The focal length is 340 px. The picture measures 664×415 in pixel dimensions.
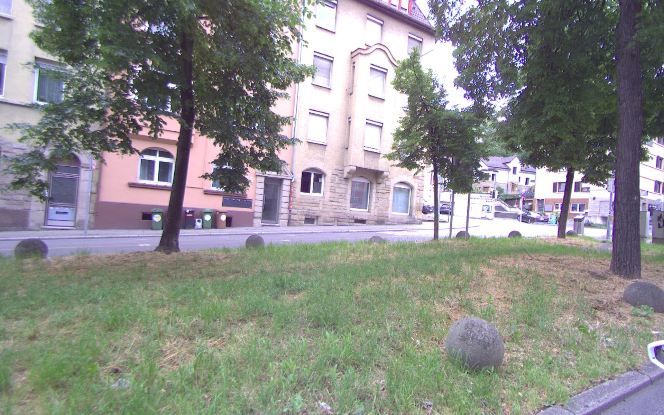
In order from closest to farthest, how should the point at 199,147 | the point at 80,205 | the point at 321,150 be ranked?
the point at 80,205 < the point at 199,147 < the point at 321,150

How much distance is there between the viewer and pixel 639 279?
6.15 m

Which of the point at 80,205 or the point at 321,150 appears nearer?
the point at 80,205

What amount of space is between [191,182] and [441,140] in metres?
11.7

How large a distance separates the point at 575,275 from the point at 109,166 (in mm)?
16947

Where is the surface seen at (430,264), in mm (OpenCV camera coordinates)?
(1815, 987, 6466)

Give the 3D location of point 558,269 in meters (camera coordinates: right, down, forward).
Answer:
(4.30, 1.11, 6.55)

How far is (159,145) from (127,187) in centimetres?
231

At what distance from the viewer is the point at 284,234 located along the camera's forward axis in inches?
597

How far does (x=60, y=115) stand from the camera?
4.99 metres

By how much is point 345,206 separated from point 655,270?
15.2m

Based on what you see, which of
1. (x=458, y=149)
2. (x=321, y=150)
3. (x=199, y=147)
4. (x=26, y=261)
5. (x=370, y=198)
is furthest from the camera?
(x=370, y=198)

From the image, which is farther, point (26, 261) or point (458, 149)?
point (458, 149)

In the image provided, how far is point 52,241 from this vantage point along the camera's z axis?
11100mm

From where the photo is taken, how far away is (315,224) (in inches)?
776

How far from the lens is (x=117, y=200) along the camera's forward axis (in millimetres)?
15080

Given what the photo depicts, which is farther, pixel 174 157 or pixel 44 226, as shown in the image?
pixel 44 226

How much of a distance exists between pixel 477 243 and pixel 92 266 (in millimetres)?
9313

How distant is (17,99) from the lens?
13.3 m

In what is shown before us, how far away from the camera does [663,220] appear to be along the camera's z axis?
13.7 metres

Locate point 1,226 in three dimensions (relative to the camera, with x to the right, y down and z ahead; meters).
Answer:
(-12.83, 0.61, 13.14)

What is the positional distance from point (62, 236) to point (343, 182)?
13684 mm

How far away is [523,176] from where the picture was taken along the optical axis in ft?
244
